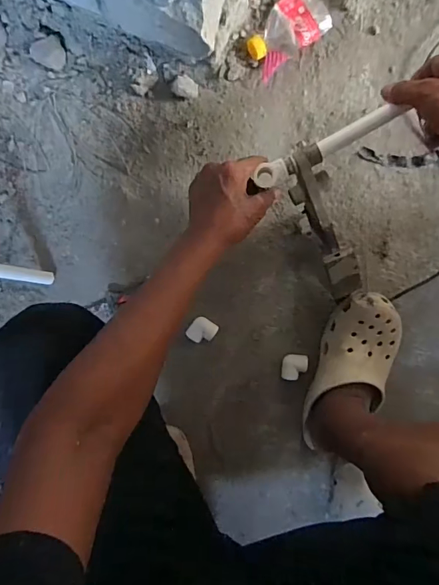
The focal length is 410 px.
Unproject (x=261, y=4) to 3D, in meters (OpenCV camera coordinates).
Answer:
(0.063, -0.429, 0.618)

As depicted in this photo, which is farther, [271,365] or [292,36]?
[271,365]

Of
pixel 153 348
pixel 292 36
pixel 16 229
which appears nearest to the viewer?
pixel 153 348

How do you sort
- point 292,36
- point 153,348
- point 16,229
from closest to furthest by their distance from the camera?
1. point 153,348
2. point 292,36
3. point 16,229

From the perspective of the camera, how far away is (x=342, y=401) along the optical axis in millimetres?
658

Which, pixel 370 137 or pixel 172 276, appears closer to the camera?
pixel 172 276

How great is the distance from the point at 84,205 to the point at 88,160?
72mm

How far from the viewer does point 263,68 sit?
0.629 metres

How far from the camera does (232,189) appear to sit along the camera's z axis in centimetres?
46.0

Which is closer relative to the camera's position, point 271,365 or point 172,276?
point 172,276

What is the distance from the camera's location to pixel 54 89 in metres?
0.660

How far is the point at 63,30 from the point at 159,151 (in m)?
0.229

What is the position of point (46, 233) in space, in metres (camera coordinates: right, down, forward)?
(-0.291, -0.099, 0.699)

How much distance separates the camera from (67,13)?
24.61 inches

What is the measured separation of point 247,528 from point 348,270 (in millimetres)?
504

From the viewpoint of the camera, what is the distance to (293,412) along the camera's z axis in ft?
2.342

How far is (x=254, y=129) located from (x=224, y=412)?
0.477 m

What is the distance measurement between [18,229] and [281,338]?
0.485 m

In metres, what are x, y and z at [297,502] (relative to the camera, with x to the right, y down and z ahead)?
(0.140, 0.376, 0.743)

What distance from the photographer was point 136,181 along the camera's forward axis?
2.189 feet

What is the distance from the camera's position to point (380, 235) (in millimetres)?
678

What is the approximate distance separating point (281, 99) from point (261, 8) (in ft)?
0.431

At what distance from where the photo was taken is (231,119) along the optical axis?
2.132ft
